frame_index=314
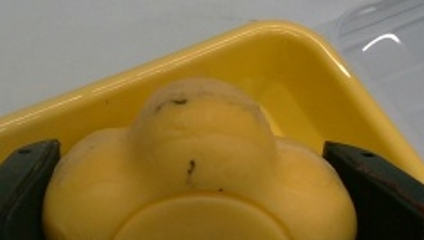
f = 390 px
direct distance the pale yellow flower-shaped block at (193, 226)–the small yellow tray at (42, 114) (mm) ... 62
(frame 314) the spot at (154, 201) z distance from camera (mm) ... 65
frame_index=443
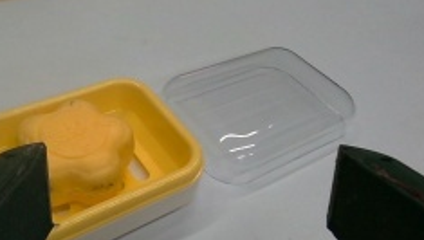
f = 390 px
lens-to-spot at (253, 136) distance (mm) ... 292
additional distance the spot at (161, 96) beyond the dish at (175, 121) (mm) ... 69
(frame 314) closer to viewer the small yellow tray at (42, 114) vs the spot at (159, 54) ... small yellow tray at (42, 114)
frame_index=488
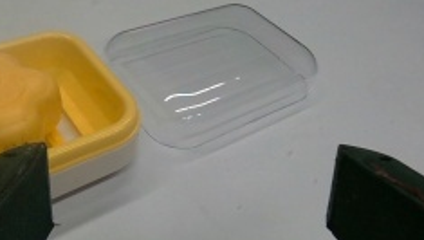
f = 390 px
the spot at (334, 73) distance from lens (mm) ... 315
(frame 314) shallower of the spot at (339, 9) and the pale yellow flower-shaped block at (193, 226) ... pale yellow flower-shaped block at (193, 226)
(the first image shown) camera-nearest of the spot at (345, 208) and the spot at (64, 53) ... spot at (345, 208)
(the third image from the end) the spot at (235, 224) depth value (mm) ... 67
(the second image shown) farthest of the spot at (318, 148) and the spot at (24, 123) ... spot at (318, 148)
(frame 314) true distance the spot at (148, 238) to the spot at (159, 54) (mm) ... 112
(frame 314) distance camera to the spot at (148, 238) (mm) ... 65
